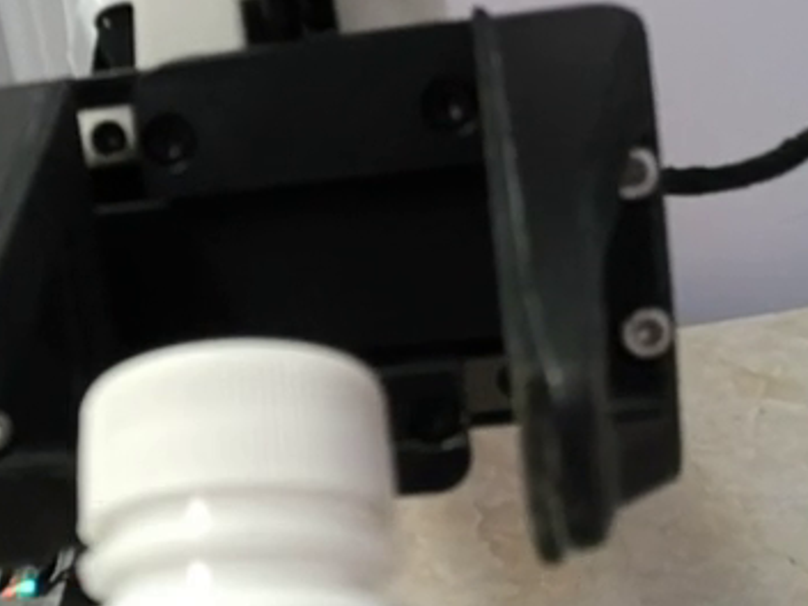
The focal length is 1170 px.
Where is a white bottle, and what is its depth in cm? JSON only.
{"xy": [237, 457], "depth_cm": 8.2}
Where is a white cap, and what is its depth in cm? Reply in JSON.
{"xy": [221, 414], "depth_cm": 8.4}
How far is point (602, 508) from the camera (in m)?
0.089
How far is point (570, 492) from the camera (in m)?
0.088
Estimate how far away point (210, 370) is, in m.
0.086
